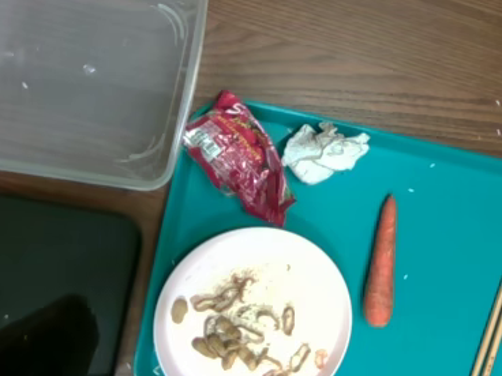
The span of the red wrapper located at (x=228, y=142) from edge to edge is 6.7 cm.
